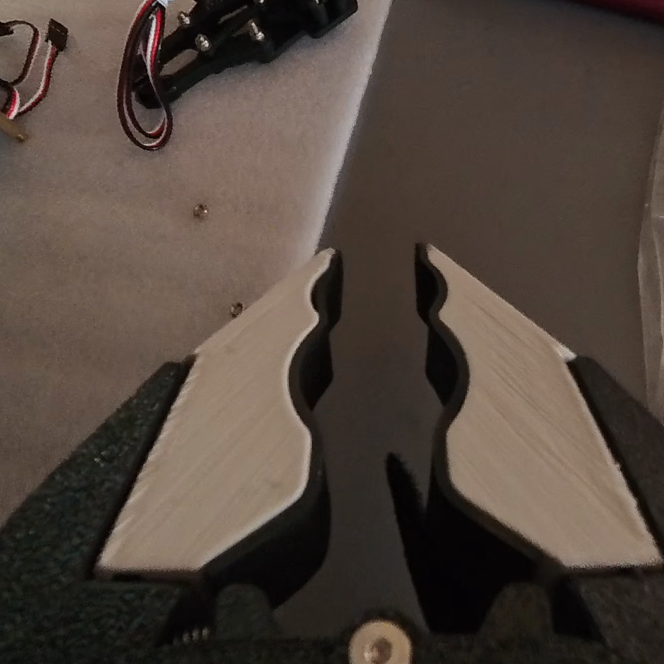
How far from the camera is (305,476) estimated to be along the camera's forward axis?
7.5 centimetres

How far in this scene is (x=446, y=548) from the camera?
0.251 feet

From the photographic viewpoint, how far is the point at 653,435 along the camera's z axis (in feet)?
0.25

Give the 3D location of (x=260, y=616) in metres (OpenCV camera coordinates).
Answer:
(-0.007, 0.030, 0.060)

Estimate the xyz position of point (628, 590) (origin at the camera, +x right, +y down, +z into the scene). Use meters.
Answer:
(0.034, 0.029, 0.059)

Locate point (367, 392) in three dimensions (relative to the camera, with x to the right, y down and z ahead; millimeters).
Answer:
(13, 19, 174)

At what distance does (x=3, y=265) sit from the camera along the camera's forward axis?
0.23 metres

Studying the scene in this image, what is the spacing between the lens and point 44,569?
68 mm

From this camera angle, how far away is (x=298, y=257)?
196mm

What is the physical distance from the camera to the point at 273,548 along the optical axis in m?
0.07

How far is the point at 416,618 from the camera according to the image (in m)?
0.15

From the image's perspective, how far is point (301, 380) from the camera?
3.82 inches
